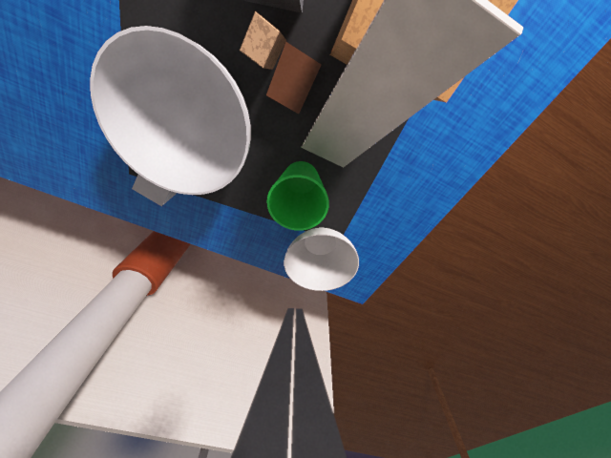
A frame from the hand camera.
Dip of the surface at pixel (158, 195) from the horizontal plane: 0 degrees
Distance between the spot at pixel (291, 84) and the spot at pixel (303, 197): 15.5 centimetres
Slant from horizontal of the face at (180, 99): 0 degrees
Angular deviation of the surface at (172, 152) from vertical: 44 degrees
